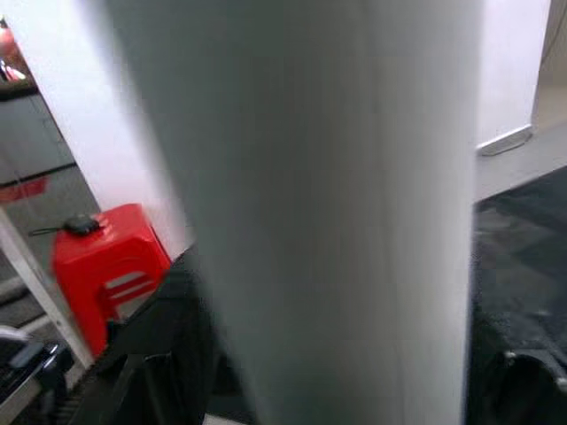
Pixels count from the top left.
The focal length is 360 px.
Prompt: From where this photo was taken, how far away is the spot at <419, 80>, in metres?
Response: Looking through the camera, the spot at <419, 80> is about 0.043 metres away.

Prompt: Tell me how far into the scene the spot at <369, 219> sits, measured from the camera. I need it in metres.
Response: Relative to the camera, the spot at <369, 219> sits at a depth of 0.047 metres.

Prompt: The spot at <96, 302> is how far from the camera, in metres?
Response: Seen from the camera, the spot at <96, 302> lies at a depth of 0.896 metres.

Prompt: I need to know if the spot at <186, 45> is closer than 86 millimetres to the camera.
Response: Yep.

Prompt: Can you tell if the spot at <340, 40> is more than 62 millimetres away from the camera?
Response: Nope.

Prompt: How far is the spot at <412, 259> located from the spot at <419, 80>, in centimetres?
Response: A string stretched from the spot at <412, 259> to the spot at <419, 80> would measure 2.4 centimetres.

